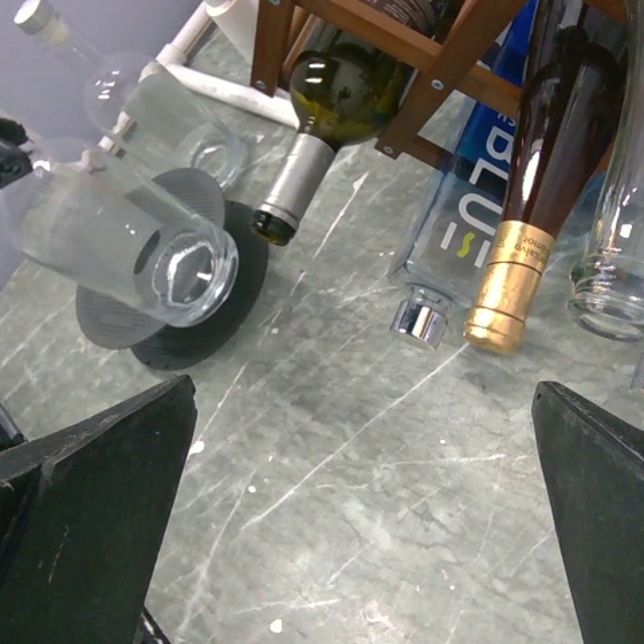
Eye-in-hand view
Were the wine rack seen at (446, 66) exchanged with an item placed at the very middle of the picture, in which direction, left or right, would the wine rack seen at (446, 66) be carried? left
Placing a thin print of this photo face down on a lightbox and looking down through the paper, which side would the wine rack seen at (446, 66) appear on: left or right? left
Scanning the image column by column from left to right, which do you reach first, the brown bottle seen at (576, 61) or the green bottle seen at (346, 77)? the green bottle
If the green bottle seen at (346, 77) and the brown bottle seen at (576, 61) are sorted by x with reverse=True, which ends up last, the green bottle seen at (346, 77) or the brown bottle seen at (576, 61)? the green bottle
